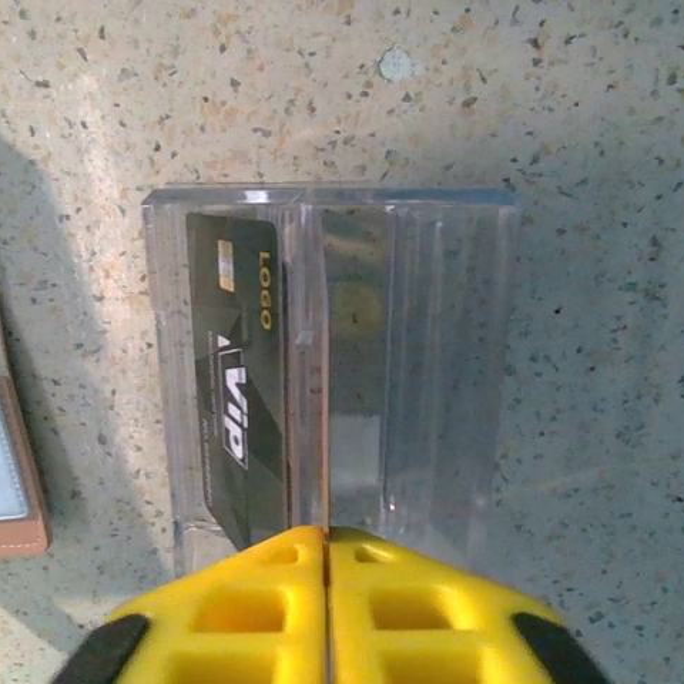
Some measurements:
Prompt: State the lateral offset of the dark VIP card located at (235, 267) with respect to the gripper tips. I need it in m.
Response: Left: 0.016m.

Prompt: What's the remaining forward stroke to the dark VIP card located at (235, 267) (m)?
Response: 0.023m.

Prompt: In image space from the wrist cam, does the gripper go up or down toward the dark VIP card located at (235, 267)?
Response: Up.

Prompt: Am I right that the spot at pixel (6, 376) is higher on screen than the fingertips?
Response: Yes.

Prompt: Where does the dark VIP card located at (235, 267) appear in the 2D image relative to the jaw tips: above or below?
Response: Above.

